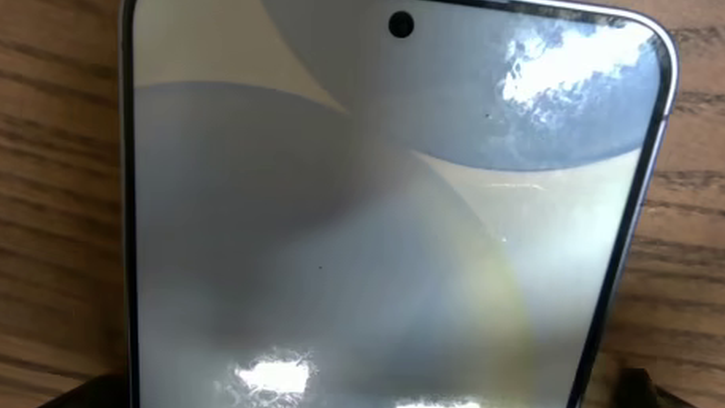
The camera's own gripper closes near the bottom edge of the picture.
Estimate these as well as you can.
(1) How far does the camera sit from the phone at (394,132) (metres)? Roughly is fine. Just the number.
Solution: 0.07
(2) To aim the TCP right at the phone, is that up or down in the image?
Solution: up
